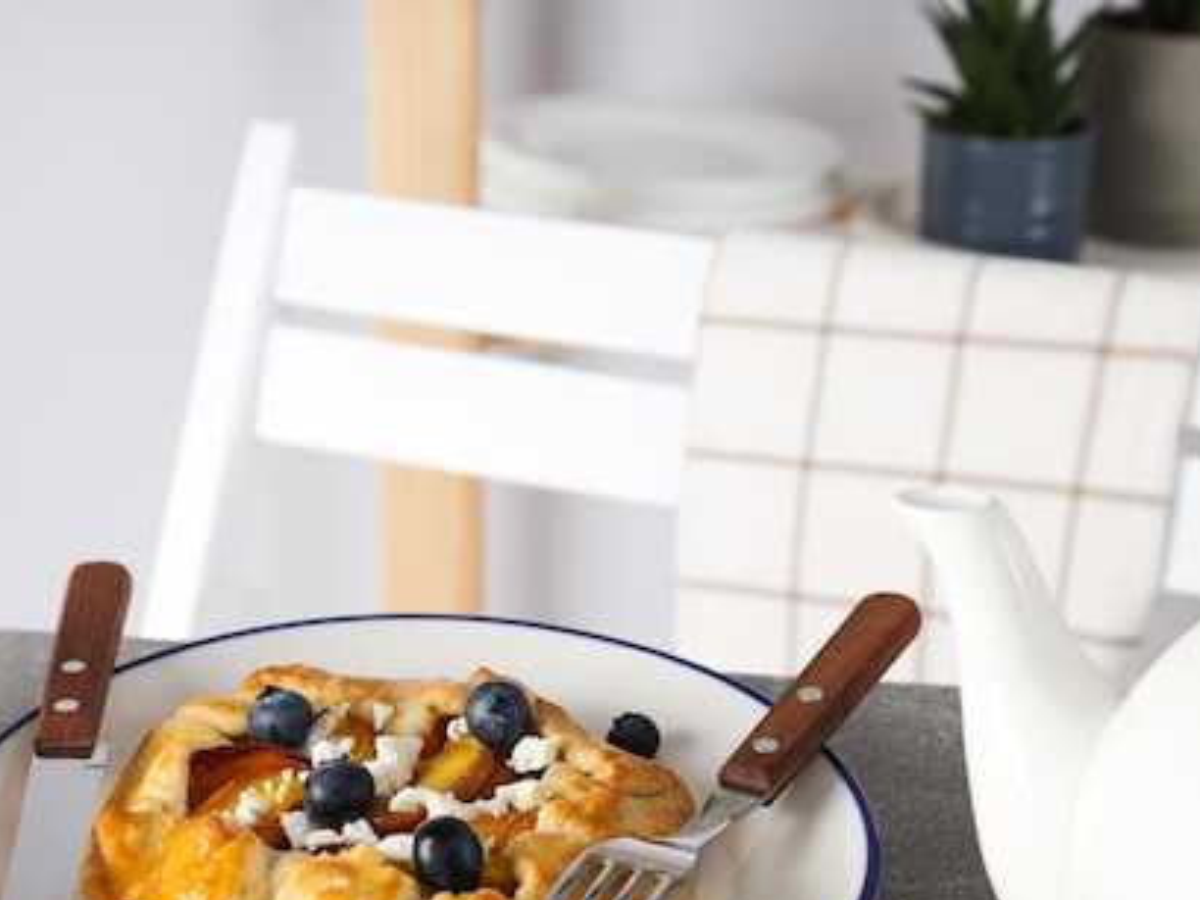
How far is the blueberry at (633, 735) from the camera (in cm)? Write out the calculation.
Edge pixels: (610, 723), (661, 745)
True size: about 2.2 cm
Size in pixels = sqrt((661 - 610)^2 + (745 - 723)^2) = 56 px
Focal length: about 2280 px
Depth = focal length * true size / size in pixels = 2280 * 2.2 / 56 = 89.6 cm
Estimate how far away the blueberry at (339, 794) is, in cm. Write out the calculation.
Edge pixels: (302, 793), (375, 793)
True size: about 2.6 cm
Size in pixels = 375 - 302 = 73 px
Depth = focal length * true size / size in pixels = 2280 * 2.6 / 73 = 81.2 cm
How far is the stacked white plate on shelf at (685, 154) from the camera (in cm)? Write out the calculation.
Edge pixels: (481, 147), (842, 181)
True size: about 28.3 cm
Size in pixels = sqrt((842 - 481)^2 + (181 - 147)^2) = 363 px
Depth = focal length * true size / size in pixels = 2280 * 28.3 / 363 = 177.8 cm
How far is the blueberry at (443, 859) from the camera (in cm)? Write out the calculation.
Edge pixels: (448, 816), (448, 892)
True size: about 2.7 cm
Size in pixels = 892 - 816 = 76 px
Depth = focal length * true size / size in pixels = 2280 * 2.7 / 76 = 81.0 cm
